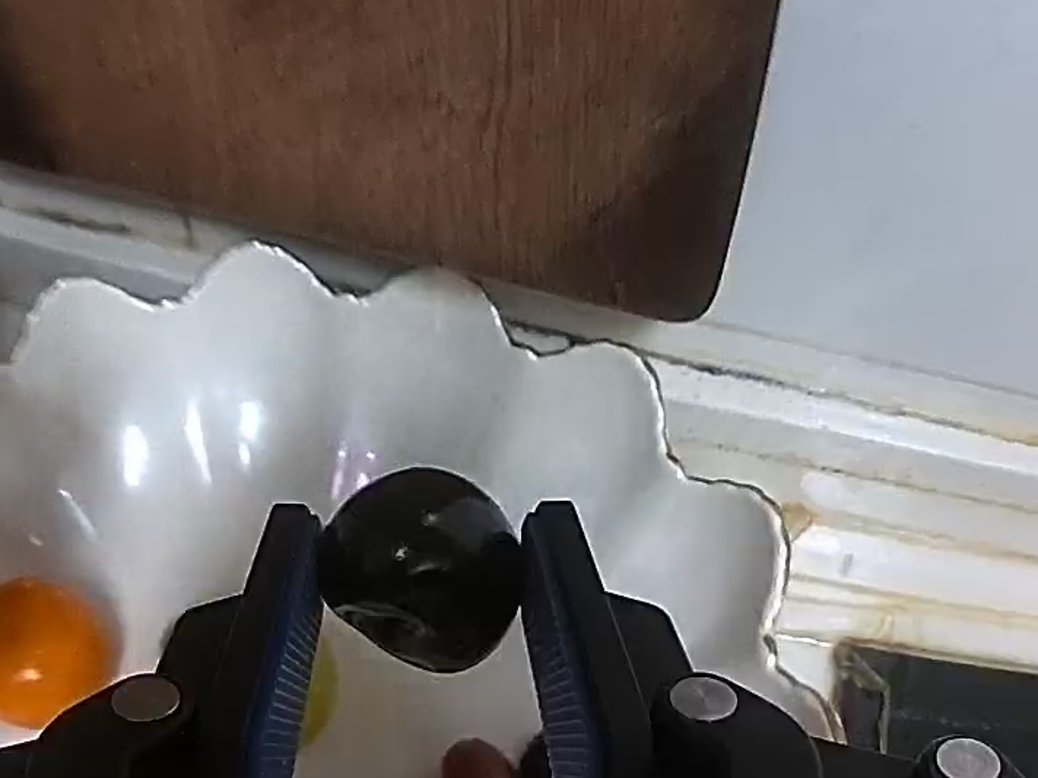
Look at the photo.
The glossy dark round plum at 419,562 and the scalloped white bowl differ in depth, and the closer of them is the glossy dark round plum.
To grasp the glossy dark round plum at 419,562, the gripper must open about 2.8 cm.
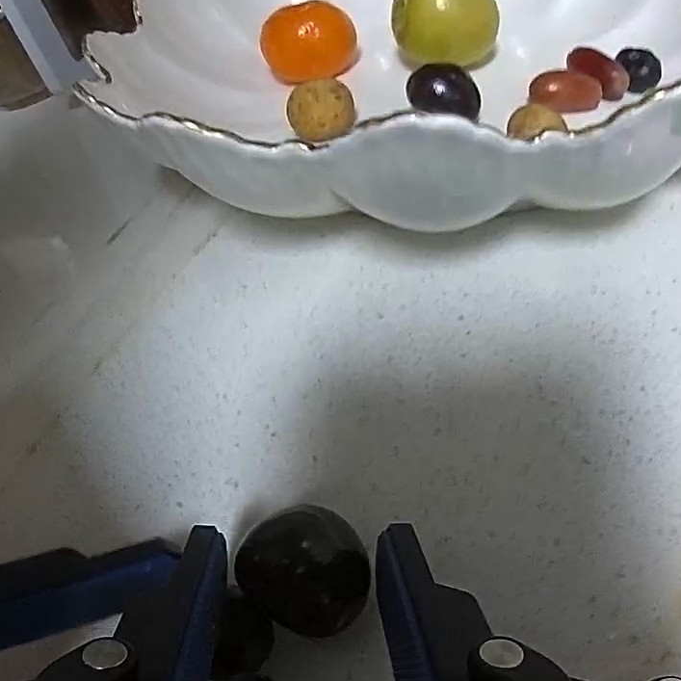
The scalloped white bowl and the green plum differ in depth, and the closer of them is the green plum.
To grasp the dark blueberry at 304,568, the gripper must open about 2.8 cm.
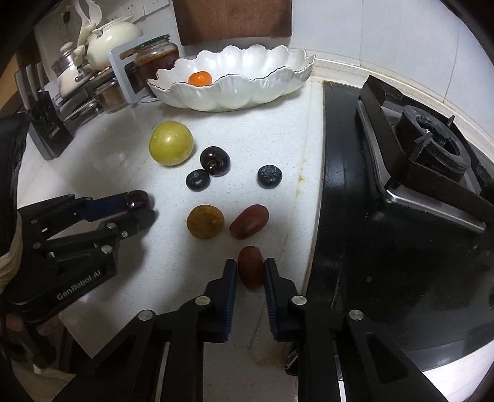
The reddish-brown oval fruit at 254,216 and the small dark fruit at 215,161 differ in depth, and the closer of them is the reddish-brown oval fruit.
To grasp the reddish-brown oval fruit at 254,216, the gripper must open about 1.8 cm.
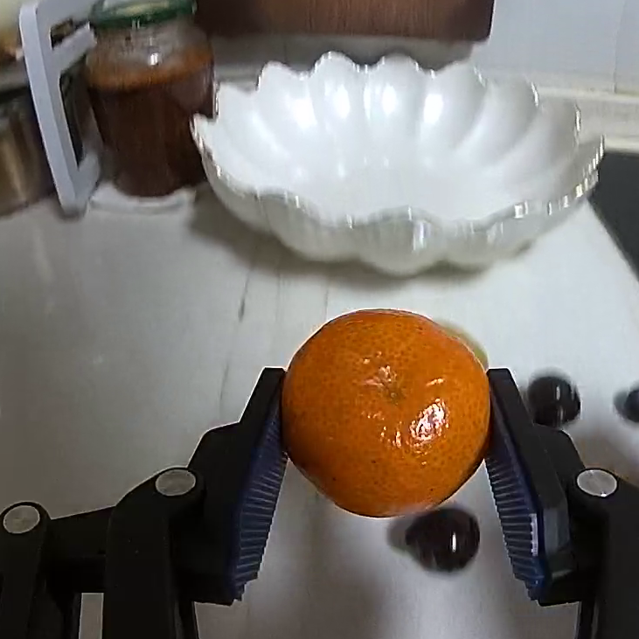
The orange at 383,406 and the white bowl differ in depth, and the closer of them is the orange.
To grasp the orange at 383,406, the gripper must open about 4.0 cm.
